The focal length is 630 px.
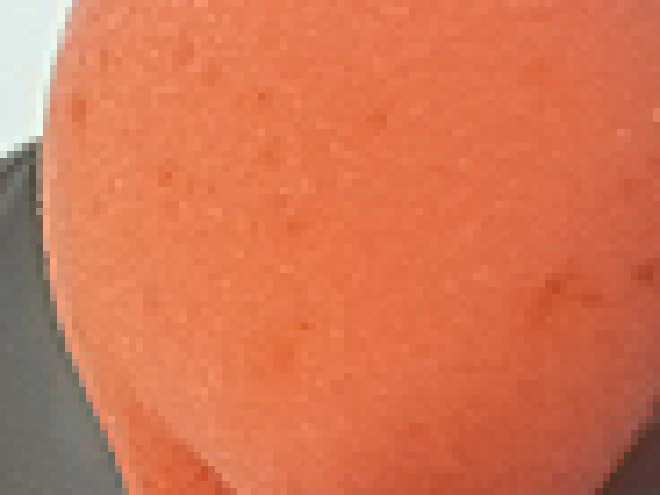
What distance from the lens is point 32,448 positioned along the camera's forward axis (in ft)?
1.150

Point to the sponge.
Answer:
(405,233)

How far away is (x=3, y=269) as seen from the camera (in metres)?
0.324

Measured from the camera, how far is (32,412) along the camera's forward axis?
35.4cm

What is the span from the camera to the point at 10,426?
1.125ft

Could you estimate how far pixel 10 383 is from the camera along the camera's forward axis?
1.129 feet

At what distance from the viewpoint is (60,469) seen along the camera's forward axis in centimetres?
35.8

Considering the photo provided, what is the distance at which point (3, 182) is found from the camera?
0.279 meters

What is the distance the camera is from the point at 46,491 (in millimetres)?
349
